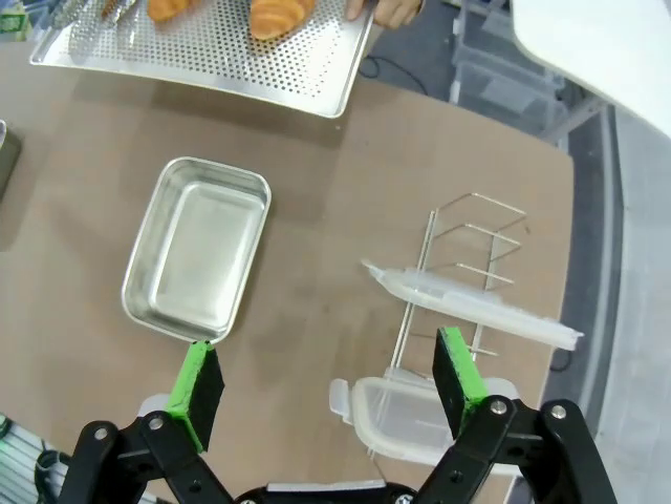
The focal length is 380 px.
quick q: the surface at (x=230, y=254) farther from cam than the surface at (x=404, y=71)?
No
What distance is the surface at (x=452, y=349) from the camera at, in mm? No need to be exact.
121 millimeters
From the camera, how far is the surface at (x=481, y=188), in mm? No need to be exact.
464 millimeters
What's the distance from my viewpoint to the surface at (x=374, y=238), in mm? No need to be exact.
444 millimeters
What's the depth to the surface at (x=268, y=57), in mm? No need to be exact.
360 millimeters
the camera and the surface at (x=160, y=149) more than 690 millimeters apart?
No
